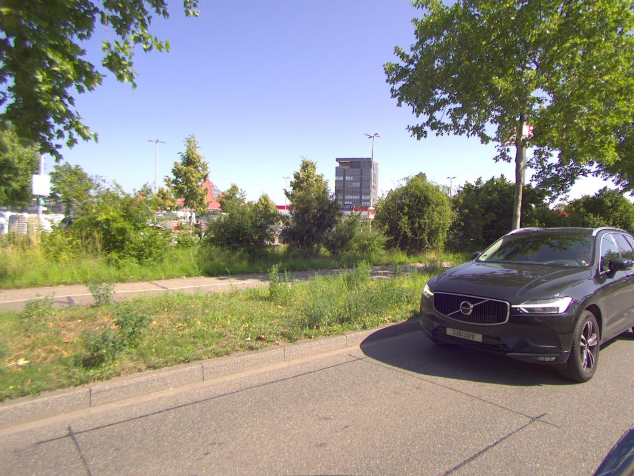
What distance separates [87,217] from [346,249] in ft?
34.1

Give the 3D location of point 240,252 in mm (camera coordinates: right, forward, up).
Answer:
(-2807, 14541, -492)

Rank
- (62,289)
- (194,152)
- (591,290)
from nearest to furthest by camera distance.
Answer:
(591,290), (62,289), (194,152)

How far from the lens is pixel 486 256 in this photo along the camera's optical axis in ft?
19.3

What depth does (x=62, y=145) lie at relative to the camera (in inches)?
242

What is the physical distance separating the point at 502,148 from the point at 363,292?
996 centimetres

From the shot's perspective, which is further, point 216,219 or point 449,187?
point 449,187

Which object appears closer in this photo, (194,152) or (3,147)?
(194,152)

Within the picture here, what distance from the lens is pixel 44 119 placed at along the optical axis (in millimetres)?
6235

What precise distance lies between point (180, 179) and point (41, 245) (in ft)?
33.6

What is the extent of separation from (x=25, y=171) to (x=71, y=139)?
2799cm

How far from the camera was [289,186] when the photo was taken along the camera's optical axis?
26.7 metres

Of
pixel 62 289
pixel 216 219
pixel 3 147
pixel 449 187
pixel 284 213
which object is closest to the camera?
pixel 62 289

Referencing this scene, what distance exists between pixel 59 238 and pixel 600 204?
48.1m

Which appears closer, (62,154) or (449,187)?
(62,154)

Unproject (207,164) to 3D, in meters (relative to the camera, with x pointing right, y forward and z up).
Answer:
(-6.02, 21.77, 3.91)

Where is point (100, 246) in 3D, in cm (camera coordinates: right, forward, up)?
(-661, 1219, -25)

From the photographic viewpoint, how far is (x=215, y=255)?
14178 mm

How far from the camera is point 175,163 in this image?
20.9m

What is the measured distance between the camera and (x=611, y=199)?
40516 mm

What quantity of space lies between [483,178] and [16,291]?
26.5 m

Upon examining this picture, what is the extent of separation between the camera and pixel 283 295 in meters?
7.41

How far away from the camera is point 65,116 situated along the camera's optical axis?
589 cm
